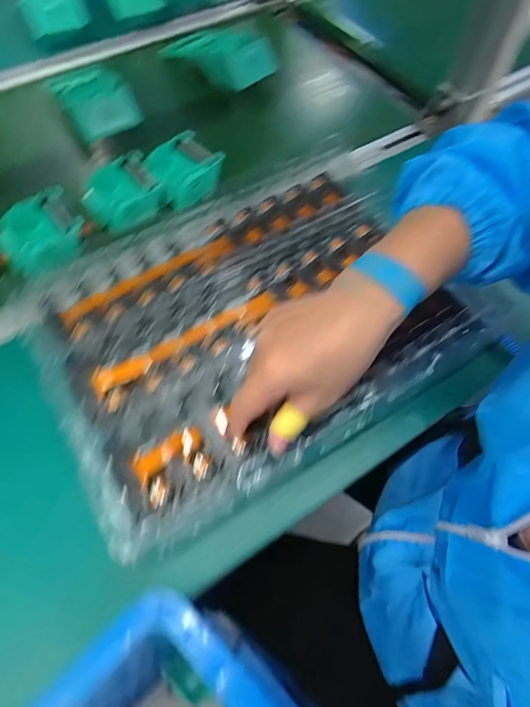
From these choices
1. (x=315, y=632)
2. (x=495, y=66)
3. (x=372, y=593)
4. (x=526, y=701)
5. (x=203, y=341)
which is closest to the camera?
(x=526, y=701)

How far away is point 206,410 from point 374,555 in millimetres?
254

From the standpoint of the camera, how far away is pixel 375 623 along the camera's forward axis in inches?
17.02

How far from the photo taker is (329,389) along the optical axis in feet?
0.933

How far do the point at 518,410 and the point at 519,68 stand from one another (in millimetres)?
703

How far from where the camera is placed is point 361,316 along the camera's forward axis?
0.916ft

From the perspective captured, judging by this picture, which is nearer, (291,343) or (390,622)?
(291,343)

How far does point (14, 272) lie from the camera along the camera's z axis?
0.474 metres

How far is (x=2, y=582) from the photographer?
0.484 meters

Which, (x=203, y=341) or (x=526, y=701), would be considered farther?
(x=203, y=341)

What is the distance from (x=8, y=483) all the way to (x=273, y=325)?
41.1cm

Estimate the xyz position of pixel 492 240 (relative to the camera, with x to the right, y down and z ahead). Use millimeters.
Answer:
(155, -77, 292)

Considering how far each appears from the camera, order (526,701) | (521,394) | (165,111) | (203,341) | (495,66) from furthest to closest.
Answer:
(165,111)
(495,66)
(203,341)
(521,394)
(526,701)

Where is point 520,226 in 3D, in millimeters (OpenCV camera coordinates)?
(169, -84, 285)

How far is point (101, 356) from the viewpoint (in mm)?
370

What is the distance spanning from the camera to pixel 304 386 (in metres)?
0.282

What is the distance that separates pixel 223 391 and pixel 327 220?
0.212m

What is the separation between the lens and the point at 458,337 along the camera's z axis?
39.9cm

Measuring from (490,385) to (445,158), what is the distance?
0.246m

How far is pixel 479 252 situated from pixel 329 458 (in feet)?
0.659

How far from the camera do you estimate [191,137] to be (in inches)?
21.85

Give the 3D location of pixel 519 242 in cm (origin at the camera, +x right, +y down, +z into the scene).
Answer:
(17.6, -7.7, 29.7)

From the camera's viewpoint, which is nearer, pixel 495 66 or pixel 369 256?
pixel 369 256
